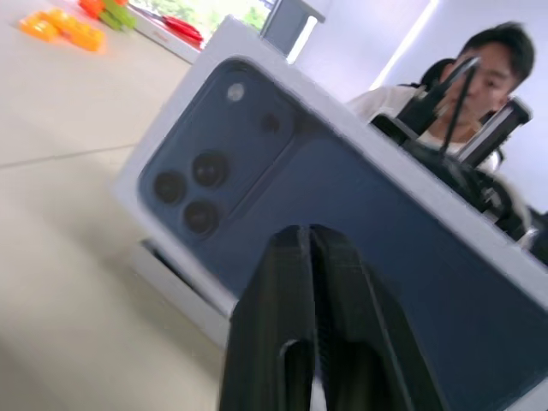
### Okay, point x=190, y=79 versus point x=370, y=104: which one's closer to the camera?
point x=190, y=79

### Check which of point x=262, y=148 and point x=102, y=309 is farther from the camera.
point x=102, y=309

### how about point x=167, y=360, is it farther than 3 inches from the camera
yep

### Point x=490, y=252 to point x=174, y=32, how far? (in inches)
24.6

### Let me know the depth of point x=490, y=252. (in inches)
5.0

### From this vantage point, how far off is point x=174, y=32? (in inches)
23.3

